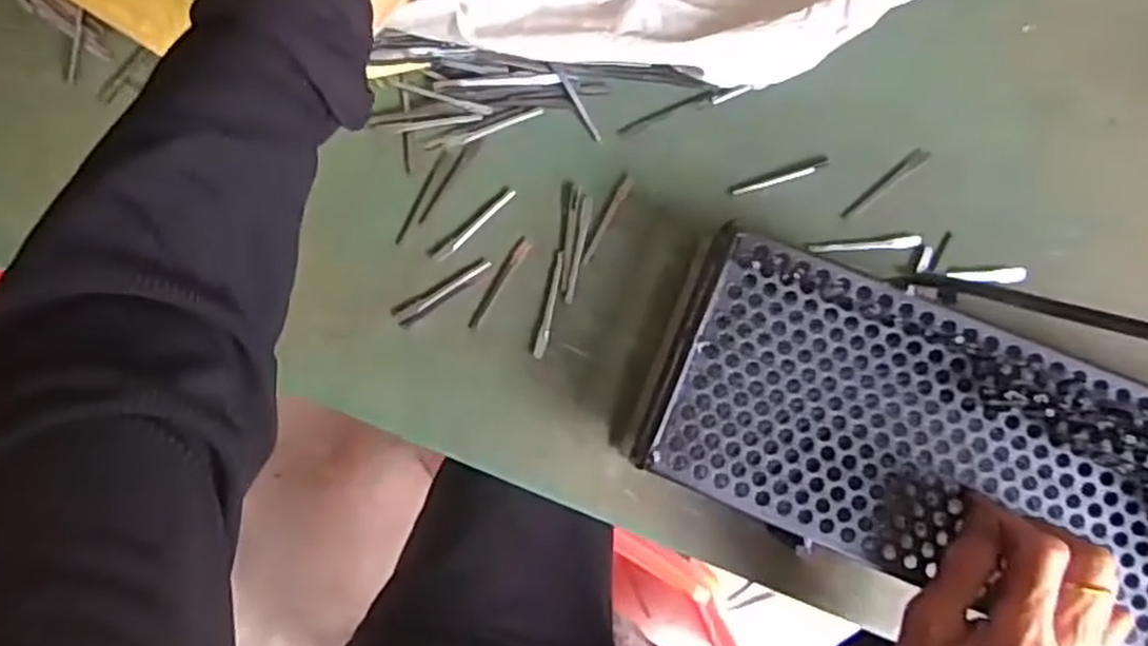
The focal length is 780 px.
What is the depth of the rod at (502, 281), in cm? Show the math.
Edge pixels: (527, 239), (467, 326)
Real size ≈ 6.7 cm
Size in the image = sqrt((527 - 467)^2 + (326 - 239)^2) = 106 px
Distance from the camera = focal length * real size / size in the image = 780 * 6.7 / 106 = 49.3 cm
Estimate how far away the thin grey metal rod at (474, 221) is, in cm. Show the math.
Edge pixels: (431, 259), (514, 189)
Real size ≈ 7.0 cm
Size in the image = sqrt((514 - 431)^2 + (259 - 189)^2) = 109 px
Distance from the camera = focal length * real size / size in the image = 780 * 7.0 / 109 = 50.1 cm
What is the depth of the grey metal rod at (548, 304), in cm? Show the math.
Edge pixels: (560, 250), (537, 359)
Real size ≈ 7.0 cm
Size in the image = sqrt((560 - 537)^2 + (359 - 250)^2) = 111 px
Distance from the camera = focal length * real size / size in the image = 780 * 7.0 / 111 = 49.2 cm
